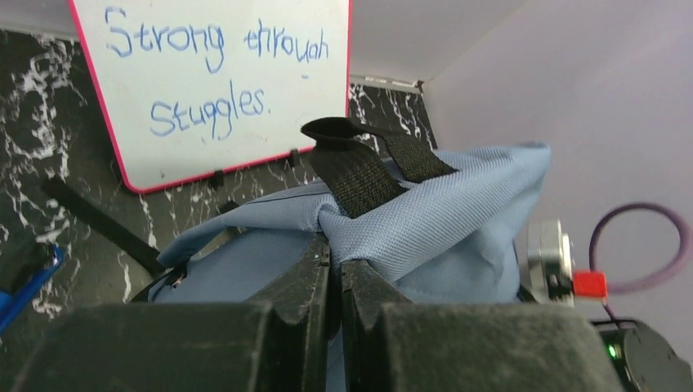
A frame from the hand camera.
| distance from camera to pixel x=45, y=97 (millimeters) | 530 |
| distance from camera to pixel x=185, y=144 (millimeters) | 550 |
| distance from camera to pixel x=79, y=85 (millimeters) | 560 |
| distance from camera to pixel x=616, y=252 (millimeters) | 659 |
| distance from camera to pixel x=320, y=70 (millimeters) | 640 |
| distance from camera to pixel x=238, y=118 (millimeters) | 583 |
